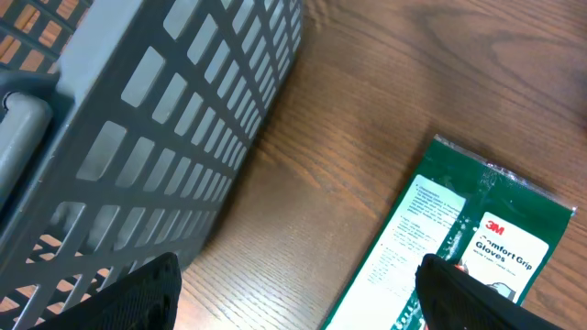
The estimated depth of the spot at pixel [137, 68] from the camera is 5.5 inches.
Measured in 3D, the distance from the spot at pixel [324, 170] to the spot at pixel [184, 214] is 6.4 inches.
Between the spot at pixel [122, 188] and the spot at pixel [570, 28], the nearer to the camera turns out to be the spot at pixel [122, 188].
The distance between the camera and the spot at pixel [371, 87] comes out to 14.3 inches.
